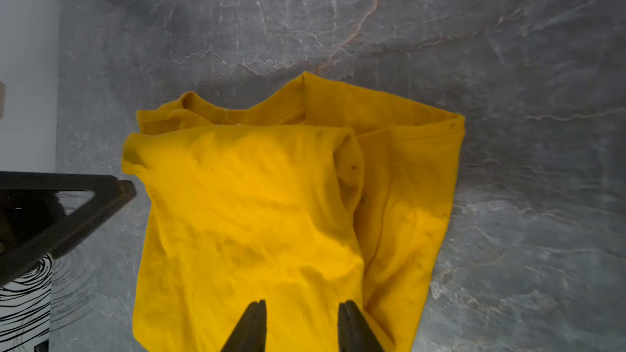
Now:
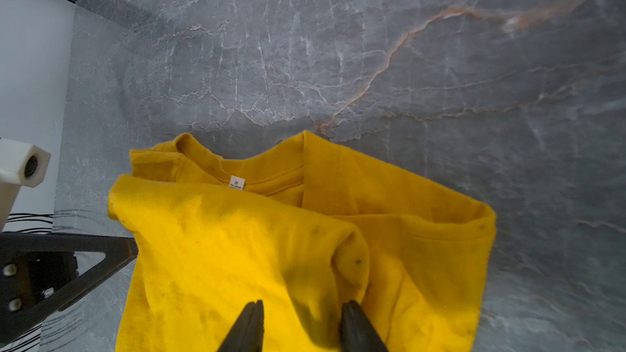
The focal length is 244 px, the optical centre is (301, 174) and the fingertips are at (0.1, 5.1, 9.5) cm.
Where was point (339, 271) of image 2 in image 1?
[339, 176]
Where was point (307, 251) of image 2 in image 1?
[313, 150]
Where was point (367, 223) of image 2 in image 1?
[361, 139]
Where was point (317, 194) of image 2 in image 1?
[318, 123]
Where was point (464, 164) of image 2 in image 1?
[441, 84]
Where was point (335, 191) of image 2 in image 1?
[333, 120]
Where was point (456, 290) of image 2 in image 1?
[434, 180]
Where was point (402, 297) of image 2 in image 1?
[391, 196]
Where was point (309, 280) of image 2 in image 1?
[317, 173]
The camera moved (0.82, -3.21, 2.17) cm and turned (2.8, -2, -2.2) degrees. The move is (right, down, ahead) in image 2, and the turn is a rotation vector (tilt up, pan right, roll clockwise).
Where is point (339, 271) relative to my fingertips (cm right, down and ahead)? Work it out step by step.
In image 1: (339, 176)
Lens distortion: small
With the camera's turn undone = (339, 176) rotated by (-2.8, 2, 2.2) degrees = (348, 190)
Shift in y = 190 − 271 = -81 px
Pixels from centre = 190 − 174 = 16 px
Depth = (focal length × move down − pixels from centre × move ahead) ÷ shift = (244 × (-3.21) − 16 × 2.17) ÷ (-81) = (-783.24 − 34.72) ÷ (-81) = -817.96 ÷ (-81) = 10.1 cm
Right of the camera ≈ 1.6 cm
Down from the camera ≈ 3.8 cm
Offset = (right, down, depth) − fingertips = (1.6, 3.8, 10.1) − (0.1, 5.1, 9.5) = (1.5, -1.3, 0.6) cm
Would closing now pinch that exact spot? maybe
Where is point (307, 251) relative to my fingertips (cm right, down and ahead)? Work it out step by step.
In image 1: (313, 150)
Lens distortion: small, but non-square pixels can throw off triangulation
Estimated depth ≈ 10.3 cm
Right of the camera ≈ 0.3 cm
Down from the camera ≈ 3.0 cm
Offset = (right, down, depth) − fingertips = (0.3, 3.0, 10.3) − (0.1, 5.1, 9.5) = (0.2, -2.1, 0.8) cm
Would closing now pinch that exact spot? no
